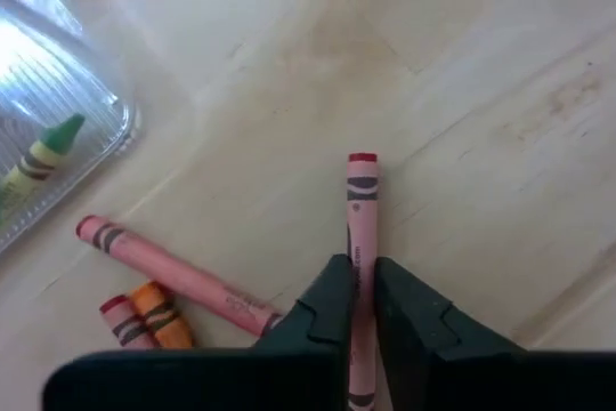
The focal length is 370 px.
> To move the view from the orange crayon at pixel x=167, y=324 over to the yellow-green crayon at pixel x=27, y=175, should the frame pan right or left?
Left.
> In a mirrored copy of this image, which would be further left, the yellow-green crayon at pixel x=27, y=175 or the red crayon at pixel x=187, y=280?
The red crayon.
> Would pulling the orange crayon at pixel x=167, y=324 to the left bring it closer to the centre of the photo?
No.
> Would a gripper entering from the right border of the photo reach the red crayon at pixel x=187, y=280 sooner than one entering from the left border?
No.
